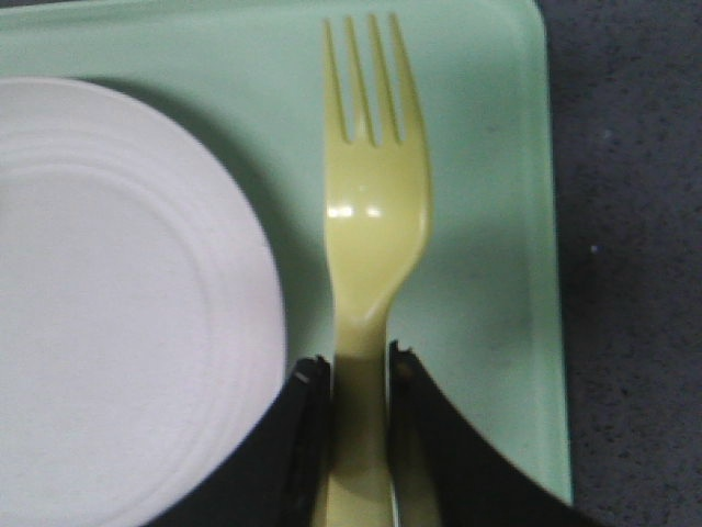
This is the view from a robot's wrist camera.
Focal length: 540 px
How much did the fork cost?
Can't tell from the photo
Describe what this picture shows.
A pale-yellow fork is between dark gripper fingers above a light-green tray, with a round white plate to its left and a dark speckled surface to the right.
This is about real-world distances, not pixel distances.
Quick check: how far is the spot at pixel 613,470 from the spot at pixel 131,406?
Straight line: 0.208 m.
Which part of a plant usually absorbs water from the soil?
The roots
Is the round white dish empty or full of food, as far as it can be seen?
It looks empty
